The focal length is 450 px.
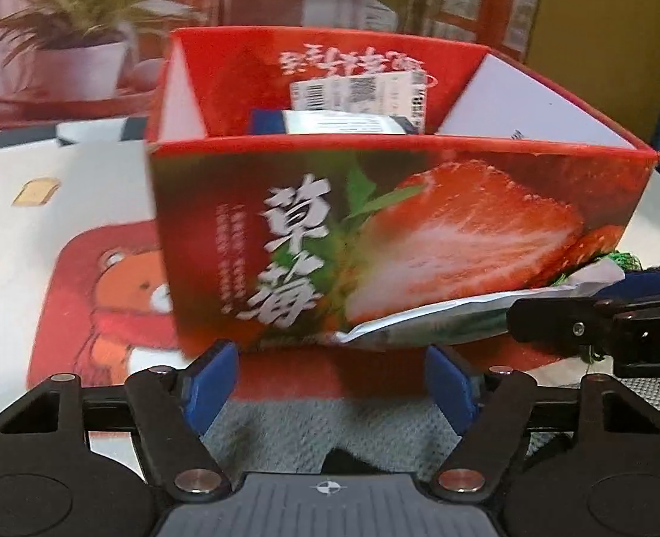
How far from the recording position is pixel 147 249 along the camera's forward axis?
29.3 cm

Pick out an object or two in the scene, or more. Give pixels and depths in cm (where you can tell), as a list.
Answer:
- black glove (344, 461): 17.2 cm
- grey knitted cloth (338, 425): 18.5 cm
- pouch (428, 324)

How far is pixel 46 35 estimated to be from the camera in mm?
464

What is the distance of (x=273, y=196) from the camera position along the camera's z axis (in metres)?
0.176

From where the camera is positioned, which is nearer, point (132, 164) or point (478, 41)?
point (132, 164)

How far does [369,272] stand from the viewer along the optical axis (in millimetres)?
219

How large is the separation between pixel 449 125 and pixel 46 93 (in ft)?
1.810

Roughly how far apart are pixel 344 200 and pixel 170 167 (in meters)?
0.072

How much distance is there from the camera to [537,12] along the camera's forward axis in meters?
0.592

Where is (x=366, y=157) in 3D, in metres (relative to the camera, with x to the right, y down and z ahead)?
(0.014, -0.044, 0.174)

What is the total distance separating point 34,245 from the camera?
0.280m

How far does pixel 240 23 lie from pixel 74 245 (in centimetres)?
40.8

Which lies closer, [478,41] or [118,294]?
[118,294]

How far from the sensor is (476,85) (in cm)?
38.6

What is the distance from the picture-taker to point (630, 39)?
0.559 meters

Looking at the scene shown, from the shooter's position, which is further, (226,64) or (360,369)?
(226,64)

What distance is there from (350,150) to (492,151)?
0.223ft

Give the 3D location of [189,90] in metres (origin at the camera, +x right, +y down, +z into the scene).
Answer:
(-0.107, -0.133, 0.308)
